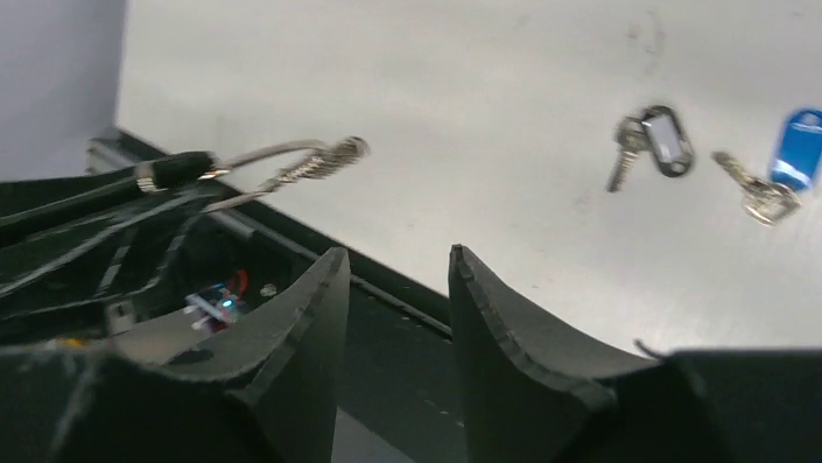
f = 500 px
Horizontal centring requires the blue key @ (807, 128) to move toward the left.
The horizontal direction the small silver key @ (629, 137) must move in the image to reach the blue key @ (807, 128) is right.
